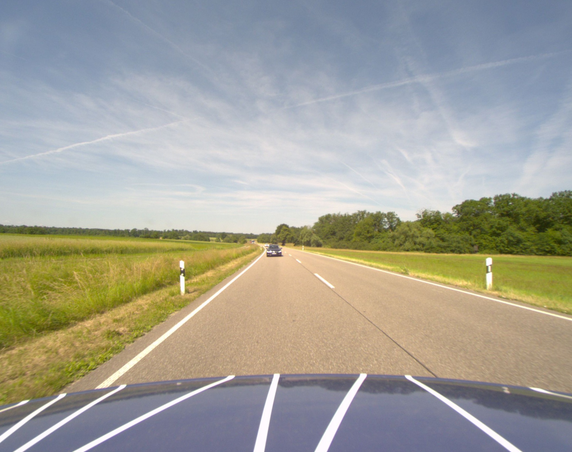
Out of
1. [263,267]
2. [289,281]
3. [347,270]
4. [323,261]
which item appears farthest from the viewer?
[323,261]

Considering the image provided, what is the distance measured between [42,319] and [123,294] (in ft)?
8.10

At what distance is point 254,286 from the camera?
32.6 feet

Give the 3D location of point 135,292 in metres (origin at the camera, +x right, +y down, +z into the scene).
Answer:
(-4.67, 2.07, 7.67)

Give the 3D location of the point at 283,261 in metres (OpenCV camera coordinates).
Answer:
(-0.24, 3.19, 22.56)

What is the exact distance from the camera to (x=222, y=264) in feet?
64.0

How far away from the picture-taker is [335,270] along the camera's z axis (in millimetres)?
15097

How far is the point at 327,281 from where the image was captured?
10.8 metres

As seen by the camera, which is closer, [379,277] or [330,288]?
[330,288]

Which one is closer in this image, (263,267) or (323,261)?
(263,267)

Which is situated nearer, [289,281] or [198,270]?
[289,281]

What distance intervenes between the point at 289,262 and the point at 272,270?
5.80m

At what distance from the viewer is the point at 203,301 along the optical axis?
7.55m

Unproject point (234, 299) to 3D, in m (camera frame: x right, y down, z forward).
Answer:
(-1.59, 2.26, 7.65)

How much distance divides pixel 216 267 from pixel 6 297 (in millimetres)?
12529

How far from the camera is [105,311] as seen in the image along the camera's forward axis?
628 centimetres

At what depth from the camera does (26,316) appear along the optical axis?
4.45 m

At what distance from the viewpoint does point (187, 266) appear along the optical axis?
14.0 meters

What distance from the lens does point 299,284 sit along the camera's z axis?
10.1 metres

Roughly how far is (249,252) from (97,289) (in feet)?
109

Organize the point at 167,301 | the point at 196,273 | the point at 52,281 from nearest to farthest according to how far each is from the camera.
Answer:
the point at 167,301 → the point at 52,281 → the point at 196,273

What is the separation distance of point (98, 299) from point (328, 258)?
21589 mm

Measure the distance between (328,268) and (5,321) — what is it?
45.9ft
